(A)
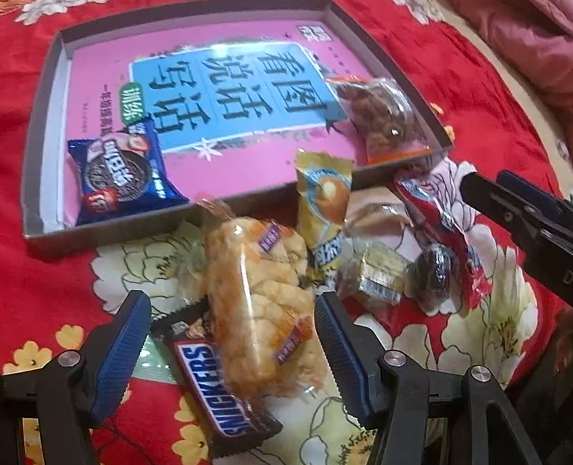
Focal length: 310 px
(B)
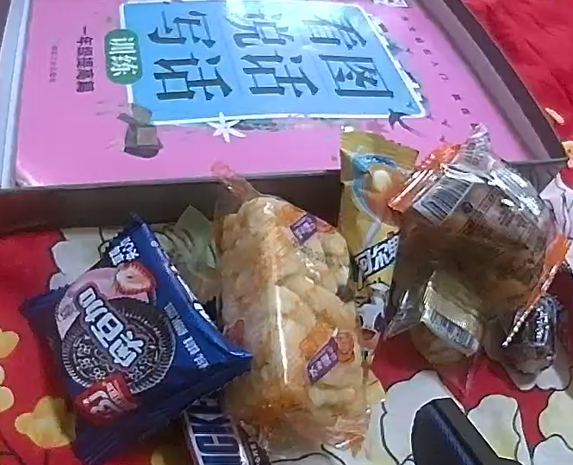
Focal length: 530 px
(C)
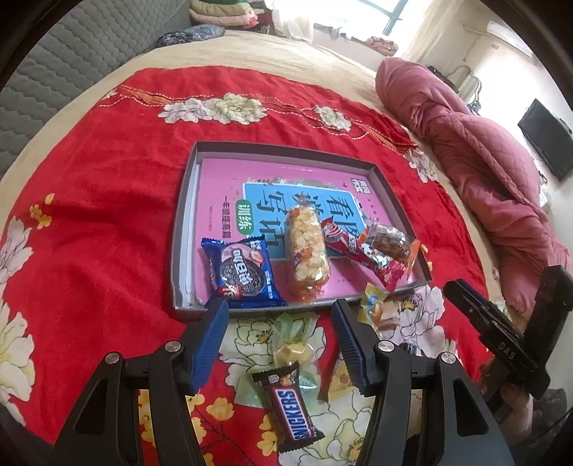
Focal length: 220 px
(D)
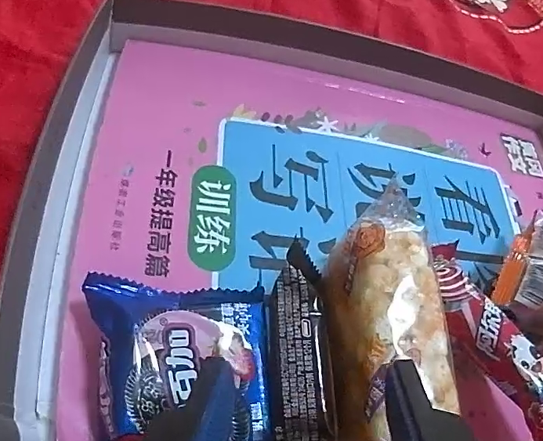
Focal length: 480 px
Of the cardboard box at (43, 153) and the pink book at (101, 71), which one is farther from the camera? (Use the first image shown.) pink book
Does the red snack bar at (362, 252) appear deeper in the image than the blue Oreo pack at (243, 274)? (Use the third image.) yes
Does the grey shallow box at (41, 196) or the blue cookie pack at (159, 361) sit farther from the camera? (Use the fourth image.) grey shallow box
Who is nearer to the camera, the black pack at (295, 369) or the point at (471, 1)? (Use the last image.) black pack at (295, 369)
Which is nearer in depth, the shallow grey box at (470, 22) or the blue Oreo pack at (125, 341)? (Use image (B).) blue Oreo pack
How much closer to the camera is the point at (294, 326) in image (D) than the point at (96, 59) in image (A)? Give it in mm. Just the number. 59
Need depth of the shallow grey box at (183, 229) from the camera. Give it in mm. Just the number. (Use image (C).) 209
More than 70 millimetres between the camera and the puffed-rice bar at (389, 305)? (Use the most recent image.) yes
